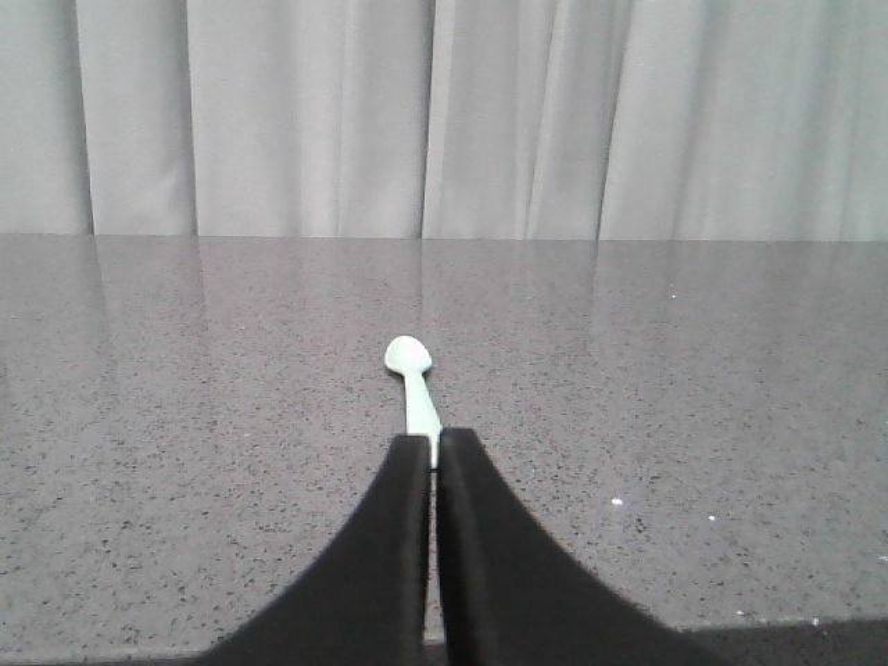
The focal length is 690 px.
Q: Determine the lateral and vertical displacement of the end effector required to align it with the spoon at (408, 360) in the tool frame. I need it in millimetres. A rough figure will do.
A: In the gripper's own frame, pointing the fingers straight at the spoon at (408, 360) calls for a shift of 8 mm to the left and 136 mm down.
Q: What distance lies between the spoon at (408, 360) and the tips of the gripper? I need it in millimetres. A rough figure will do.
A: From the fingertips, the distance to the spoon at (408, 360) comes to 349 mm.
